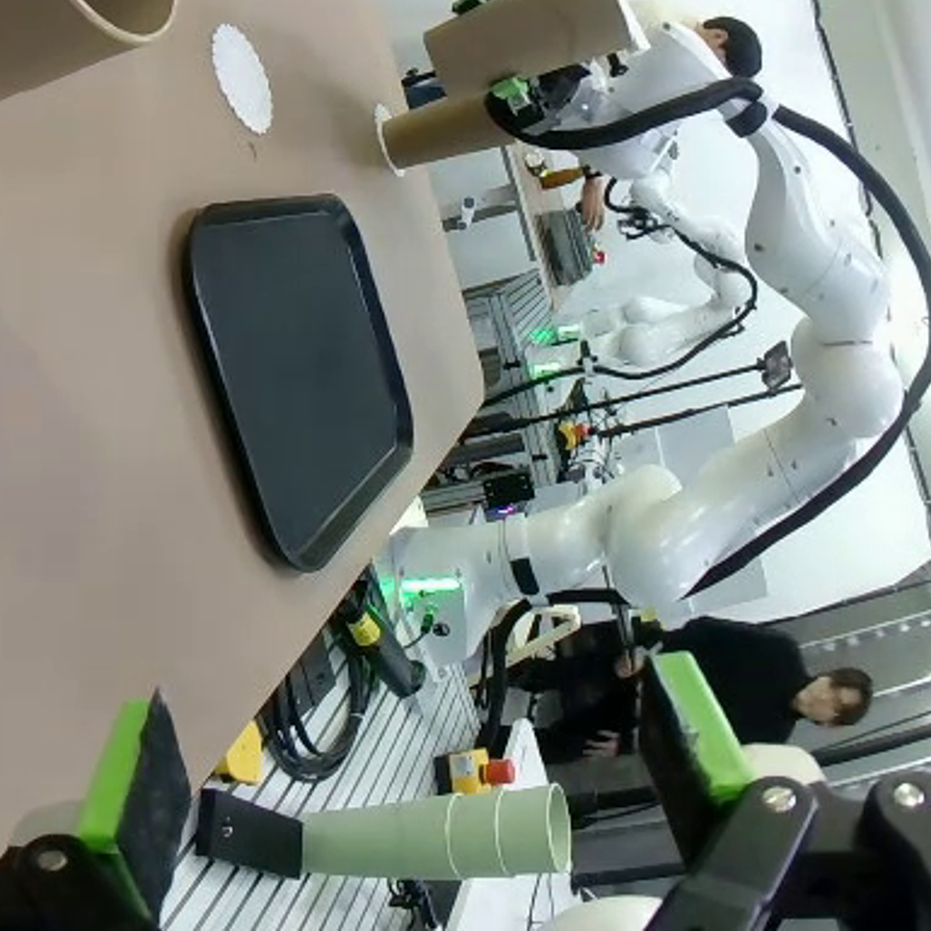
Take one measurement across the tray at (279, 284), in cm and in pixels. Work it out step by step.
Real span ≈ 27.9 cm
Opposite edges: (253, 200), (352, 526)
Apparent span = √((352 - 253)² + (526 - 200)²) = 341 px
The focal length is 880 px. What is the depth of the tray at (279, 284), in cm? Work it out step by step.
Depth = focal length · real span / apparent span = 880 · 27.9 / 341 = 72.0 cm
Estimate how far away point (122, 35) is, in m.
0.234
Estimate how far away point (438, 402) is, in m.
1.110
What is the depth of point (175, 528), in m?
0.475
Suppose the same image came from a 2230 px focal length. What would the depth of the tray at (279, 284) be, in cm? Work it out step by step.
Depth = focal length · real span / apparent span = 2230 · 27.9 / 341 = 182.5 cm
